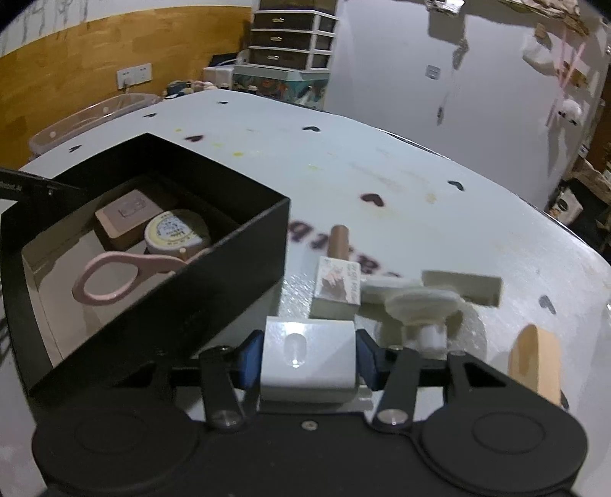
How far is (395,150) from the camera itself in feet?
1.407

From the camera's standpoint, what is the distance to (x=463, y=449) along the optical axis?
41 millimetres

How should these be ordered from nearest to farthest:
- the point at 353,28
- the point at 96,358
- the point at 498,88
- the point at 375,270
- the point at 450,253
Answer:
the point at 96,358
the point at 375,270
the point at 450,253
the point at 498,88
the point at 353,28

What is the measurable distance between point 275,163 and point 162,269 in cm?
23.8

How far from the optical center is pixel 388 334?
18.7 cm

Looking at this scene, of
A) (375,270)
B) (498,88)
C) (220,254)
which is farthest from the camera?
(498,88)

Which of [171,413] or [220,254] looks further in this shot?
[220,254]

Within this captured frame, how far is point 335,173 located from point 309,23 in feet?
3.166

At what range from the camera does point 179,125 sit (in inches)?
16.71

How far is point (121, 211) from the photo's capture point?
218mm

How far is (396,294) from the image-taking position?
16.8 cm

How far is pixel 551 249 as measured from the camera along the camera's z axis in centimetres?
30.1

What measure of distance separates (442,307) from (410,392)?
0.345 feet

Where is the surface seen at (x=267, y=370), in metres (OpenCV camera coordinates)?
(-0.019, 0.045, 0.114)

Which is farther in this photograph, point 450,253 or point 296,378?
point 450,253

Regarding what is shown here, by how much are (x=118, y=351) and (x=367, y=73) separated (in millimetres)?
1326

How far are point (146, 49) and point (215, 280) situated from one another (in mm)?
1307

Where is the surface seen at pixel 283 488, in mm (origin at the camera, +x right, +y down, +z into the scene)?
(-5, 37, 37)

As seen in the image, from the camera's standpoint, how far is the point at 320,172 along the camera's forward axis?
337mm

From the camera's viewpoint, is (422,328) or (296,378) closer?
(296,378)

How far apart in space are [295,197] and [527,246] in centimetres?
30.5

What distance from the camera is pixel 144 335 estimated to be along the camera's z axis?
0.369 feet

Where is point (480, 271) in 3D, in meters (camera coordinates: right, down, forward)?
(0.167, 0.007, 0.247)
